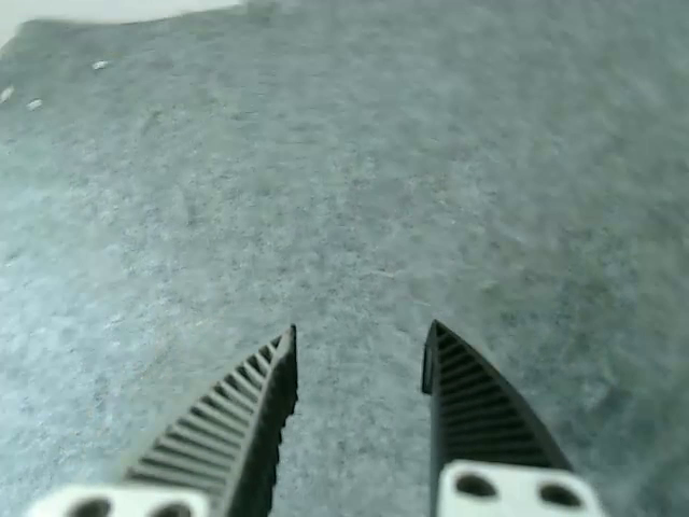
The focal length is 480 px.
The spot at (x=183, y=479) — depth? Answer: 7.6 centimeters.
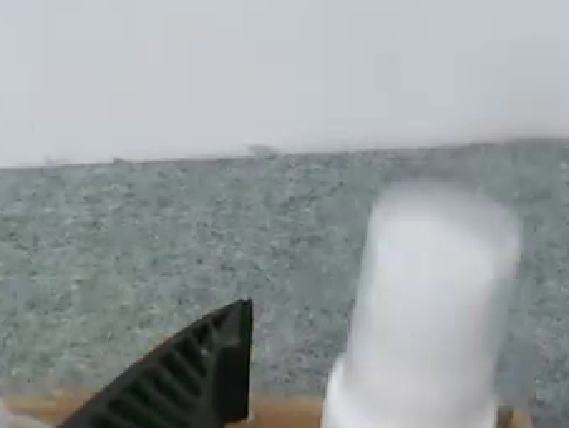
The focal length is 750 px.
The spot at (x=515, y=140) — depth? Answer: 33.1 centimeters.
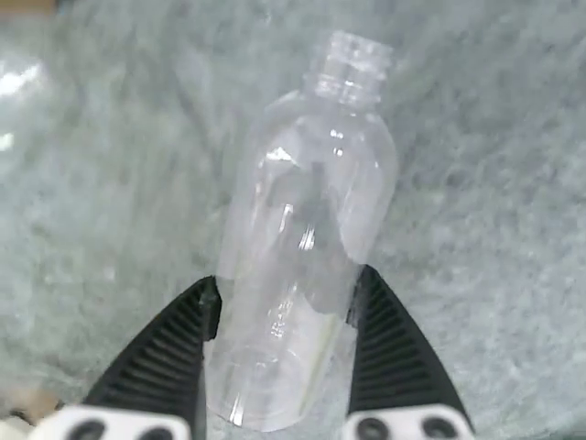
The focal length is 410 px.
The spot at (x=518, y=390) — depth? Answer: 19.5 centimeters.
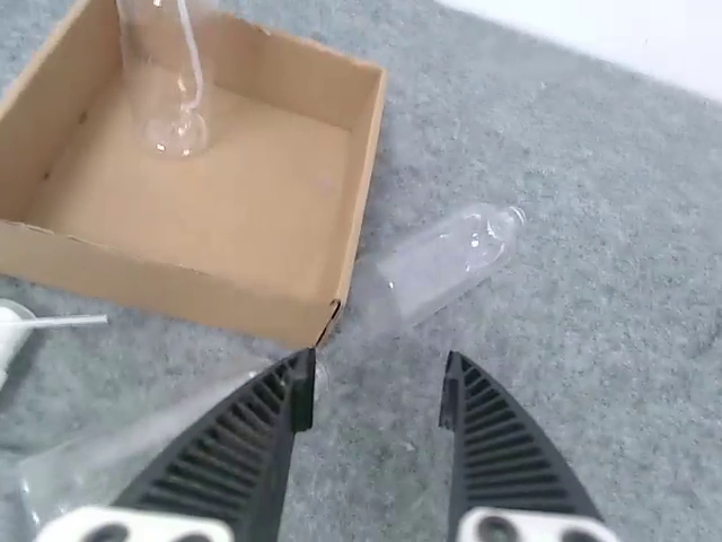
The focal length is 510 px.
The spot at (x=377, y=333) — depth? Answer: 25.8 centimeters.
